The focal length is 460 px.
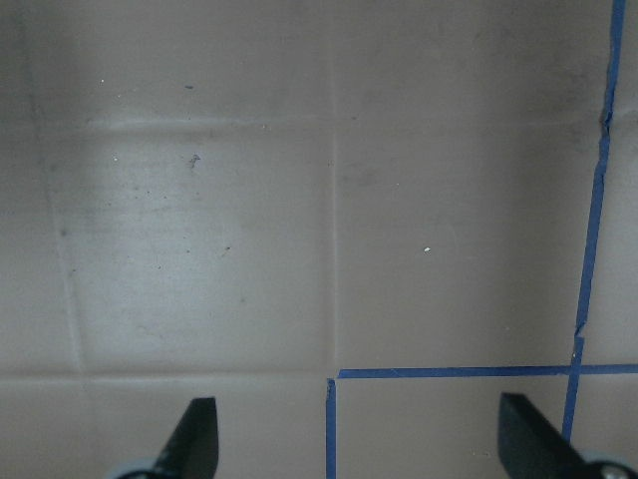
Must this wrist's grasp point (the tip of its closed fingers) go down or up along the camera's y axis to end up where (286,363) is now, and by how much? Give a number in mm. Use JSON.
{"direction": "down", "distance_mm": 63}

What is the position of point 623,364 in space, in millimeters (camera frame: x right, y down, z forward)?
(292, 121, 446)

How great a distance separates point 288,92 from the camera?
0.39m

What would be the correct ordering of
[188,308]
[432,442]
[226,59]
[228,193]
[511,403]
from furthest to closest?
[432,442] > [188,308] > [228,193] > [226,59] > [511,403]

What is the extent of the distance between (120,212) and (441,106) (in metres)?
0.30

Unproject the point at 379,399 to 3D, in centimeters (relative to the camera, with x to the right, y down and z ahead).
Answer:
(5.7, 15.8, 45.8)

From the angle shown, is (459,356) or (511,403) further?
(459,356)

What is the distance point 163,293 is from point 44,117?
0.18 m

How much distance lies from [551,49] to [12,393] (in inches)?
23.36

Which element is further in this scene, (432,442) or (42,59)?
(432,442)

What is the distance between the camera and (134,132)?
399 millimetres

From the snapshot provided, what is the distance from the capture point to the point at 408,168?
404 mm

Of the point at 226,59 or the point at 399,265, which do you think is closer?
the point at 226,59

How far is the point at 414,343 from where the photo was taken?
0.44 meters

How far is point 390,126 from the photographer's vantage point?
396mm

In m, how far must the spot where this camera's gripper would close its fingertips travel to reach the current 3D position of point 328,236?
0.27

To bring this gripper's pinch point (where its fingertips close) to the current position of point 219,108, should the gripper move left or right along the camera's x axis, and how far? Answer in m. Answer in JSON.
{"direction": "left", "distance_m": 0.098}

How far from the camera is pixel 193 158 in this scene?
15.92 inches

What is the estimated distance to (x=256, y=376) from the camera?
45.4cm

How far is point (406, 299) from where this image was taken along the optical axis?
0.43 metres

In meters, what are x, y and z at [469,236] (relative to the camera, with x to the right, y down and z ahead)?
(0.133, -0.003, 0.418)

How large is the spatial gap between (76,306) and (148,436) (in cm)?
15.1

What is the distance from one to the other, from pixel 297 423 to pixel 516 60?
39.0cm

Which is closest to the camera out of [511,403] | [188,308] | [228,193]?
[511,403]

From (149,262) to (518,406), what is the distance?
365 millimetres

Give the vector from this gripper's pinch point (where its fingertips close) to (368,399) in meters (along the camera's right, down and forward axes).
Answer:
(0.035, 0.100, 0.298)

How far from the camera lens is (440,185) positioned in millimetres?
408
